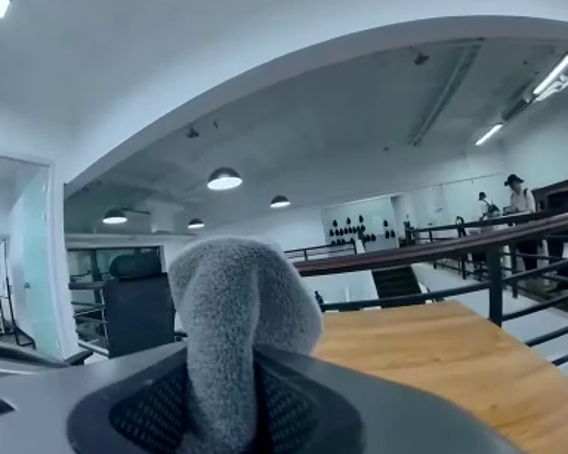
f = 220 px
| depth reading for the spot at pixel x=403, y=262 | 1.0 m. |
| the spot at pixel x=25, y=268 depth beyond the cloth seen at x=230, y=317 | 1.6 m. |
| farther one between the spot at pixel x=85, y=65 and the spot at pixel x=130, y=200 | The spot at pixel x=130, y=200. |
| point-to-point distance the cloth seen at x=230, y=317–the spot at pixel x=51, y=99 | 3.1 m. |
| sensor-to-spot at pixel x=173, y=122 distance | 1.5 m. |
| camera-nearest of the spot at pixel x=51, y=99 and the spot at pixel x=287, y=331 | The spot at pixel x=287, y=331. |
| the spot at pixel x=85, y=65 to the spot at pixel x=25, y=268 straight line | 2.7 m. |
